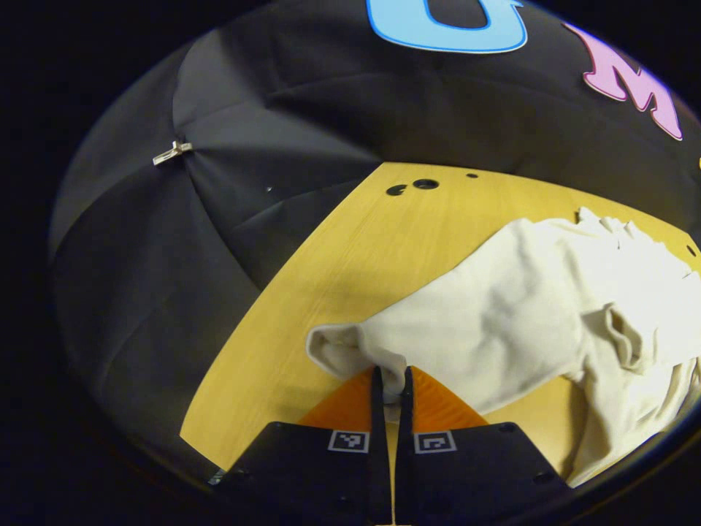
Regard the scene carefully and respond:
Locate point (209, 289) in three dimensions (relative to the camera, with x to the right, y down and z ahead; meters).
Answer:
(-0.376, 0.074, 0.532)

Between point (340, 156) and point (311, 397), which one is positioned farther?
point (340, 156)

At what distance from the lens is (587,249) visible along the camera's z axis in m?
0.202

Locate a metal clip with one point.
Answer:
[172, 152]

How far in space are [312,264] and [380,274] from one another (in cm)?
9.5

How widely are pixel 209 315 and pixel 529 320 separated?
26.48 inches

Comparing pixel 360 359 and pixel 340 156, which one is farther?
pixel 340 156

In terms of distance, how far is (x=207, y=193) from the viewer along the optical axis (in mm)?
470

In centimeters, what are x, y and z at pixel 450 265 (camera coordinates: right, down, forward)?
(11.8, 0.3, 26.1)

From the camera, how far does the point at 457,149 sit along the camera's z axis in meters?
0.437

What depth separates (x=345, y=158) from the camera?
21.23 inches

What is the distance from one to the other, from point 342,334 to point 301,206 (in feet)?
1.612

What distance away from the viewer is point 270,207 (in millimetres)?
560

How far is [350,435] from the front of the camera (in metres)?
0.061

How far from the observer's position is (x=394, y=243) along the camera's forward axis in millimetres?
314

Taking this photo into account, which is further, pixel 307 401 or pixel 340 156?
pixel 340 156

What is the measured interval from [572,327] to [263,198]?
0.637m

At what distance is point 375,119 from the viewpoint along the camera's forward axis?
43.2cm
